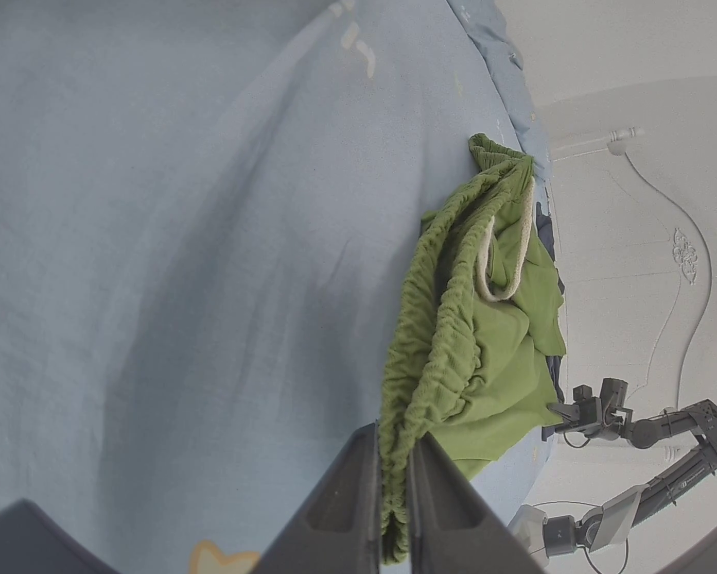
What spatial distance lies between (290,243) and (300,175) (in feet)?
0.088

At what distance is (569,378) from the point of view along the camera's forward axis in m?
0.745

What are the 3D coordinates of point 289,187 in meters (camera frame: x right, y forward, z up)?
(-0.025, 0.092, 0.036)

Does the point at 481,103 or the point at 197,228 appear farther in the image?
the point at 481,103

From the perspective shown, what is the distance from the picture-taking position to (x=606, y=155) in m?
0.857

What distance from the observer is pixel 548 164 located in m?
0.733

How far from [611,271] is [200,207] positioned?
47.10 inches

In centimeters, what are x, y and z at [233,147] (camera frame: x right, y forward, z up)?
(-4.1, 7.6, 4.4)

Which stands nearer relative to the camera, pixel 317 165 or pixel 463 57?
pixel 317 165

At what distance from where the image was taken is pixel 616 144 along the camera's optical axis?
82.6 cm

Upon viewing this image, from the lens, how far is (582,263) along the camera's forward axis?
32.87 inches

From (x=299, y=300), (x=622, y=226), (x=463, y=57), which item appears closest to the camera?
(x=299, y=300)

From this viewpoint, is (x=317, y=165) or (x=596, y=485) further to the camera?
(x=596, y=485)

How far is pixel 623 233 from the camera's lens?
73.5cm

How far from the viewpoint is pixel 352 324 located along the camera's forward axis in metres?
0.110

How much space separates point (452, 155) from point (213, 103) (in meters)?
0.198

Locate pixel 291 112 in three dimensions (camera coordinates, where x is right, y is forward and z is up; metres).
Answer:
(-0.027, 0.092, 0.068)

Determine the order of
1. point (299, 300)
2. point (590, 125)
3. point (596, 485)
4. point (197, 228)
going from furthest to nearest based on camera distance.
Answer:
point (590, 125) > point (596, 485) > point (299, 300) > point (197, 228)

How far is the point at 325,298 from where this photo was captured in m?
0.102

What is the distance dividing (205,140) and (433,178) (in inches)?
5.85

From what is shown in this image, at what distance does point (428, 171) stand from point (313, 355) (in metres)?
0.144

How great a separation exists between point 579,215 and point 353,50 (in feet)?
4.067

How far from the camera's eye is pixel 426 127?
0.177 m
